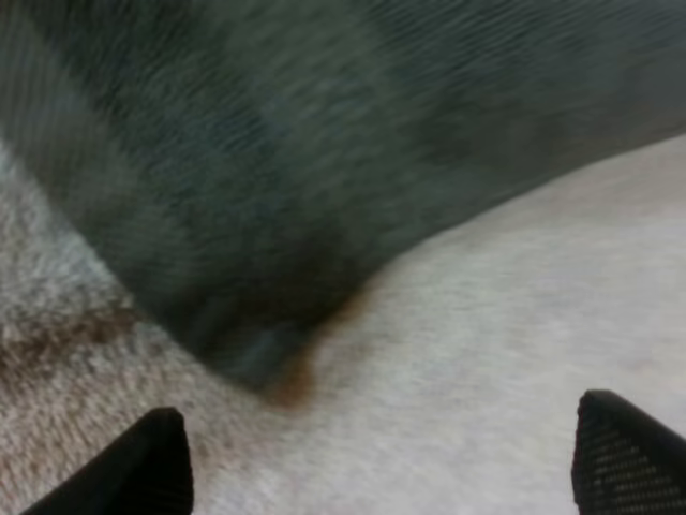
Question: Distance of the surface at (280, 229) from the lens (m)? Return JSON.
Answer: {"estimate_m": 0.161}

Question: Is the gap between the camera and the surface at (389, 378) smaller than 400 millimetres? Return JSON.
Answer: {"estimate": true}

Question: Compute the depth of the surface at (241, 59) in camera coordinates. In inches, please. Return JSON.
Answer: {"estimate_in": 6.0}

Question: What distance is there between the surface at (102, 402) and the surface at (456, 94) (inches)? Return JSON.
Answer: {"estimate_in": 4.6}

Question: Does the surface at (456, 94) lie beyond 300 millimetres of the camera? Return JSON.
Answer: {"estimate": false}

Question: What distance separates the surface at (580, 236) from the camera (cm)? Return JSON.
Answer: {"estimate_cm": 20.6}

